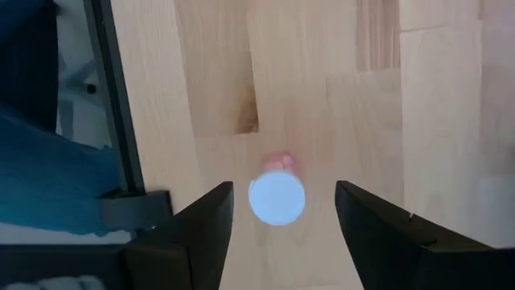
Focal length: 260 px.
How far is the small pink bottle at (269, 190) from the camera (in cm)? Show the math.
True size ≈ 2.5 cm
Edges: (249, 193), (302, 186)
Size in pixels = sqrt((302 - 249)^2 + (193 - 186)^2) = 53 px
Depth = focal length * true size / size in pixels = 260 * 2.5 / 53 = 12.3 cm
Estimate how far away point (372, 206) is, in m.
0.080
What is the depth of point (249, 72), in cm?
17.3
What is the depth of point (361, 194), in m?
0.091
